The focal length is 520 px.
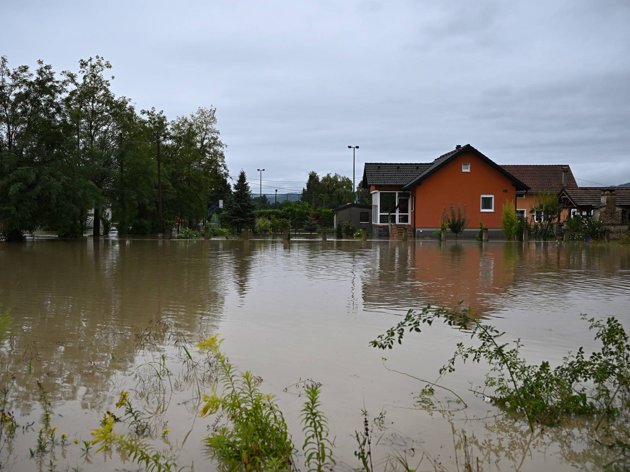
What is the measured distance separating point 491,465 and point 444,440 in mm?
434

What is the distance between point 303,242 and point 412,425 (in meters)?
30.5

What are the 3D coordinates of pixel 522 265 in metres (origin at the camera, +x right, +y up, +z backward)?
(6.85, -0.98, -17.51)

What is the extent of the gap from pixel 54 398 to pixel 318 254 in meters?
18.8

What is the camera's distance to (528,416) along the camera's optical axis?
410 cm

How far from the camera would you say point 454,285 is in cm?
1226

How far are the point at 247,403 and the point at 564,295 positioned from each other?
28.8ft

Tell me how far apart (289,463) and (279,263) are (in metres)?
15.1

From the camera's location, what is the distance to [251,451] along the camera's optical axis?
3396 mm

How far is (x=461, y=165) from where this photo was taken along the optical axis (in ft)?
133

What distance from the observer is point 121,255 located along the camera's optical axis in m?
21.6

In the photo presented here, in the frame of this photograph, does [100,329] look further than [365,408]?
Yes

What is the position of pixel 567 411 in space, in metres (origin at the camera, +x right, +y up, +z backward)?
(2.05, -1.43, -4.31)

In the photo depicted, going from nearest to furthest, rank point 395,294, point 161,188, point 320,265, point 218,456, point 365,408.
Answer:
point 218,456
point 365,408
point 395,294
point 320,265
point 161,188

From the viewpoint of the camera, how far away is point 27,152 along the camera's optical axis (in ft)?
102

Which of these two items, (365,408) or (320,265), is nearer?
(365,408)

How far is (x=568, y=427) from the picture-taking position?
13.4 ft

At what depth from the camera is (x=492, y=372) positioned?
546 centimetres

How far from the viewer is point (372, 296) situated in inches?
415

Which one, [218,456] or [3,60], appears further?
[3,60]

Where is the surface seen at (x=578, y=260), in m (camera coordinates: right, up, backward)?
(9.79, -0.90, -19.72)

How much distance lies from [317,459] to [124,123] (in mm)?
38792

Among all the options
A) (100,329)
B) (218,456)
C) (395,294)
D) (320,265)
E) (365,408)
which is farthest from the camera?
(320,265)
